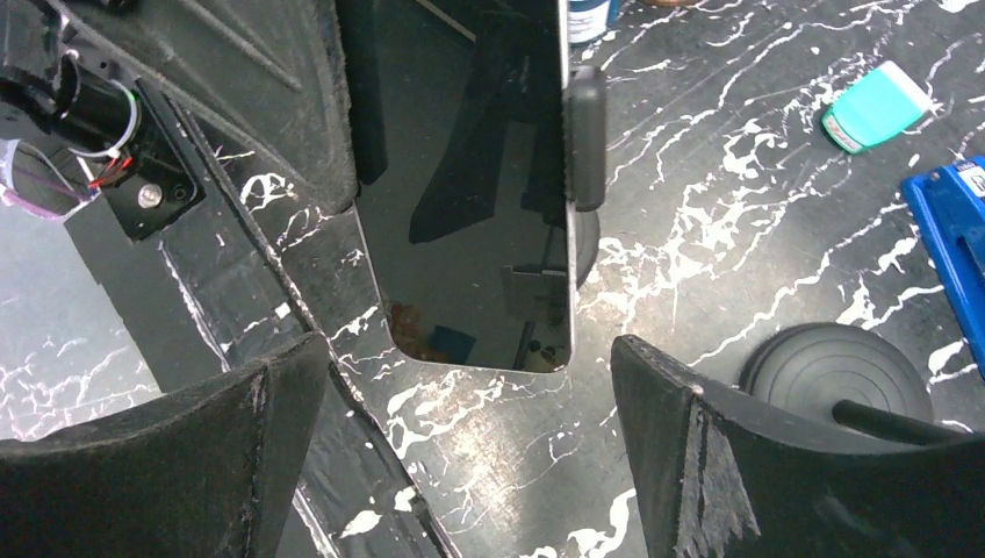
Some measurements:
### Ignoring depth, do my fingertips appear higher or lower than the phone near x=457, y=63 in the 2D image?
Lower

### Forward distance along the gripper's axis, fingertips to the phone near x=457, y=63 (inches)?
1.8 in

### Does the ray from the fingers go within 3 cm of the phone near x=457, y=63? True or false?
False

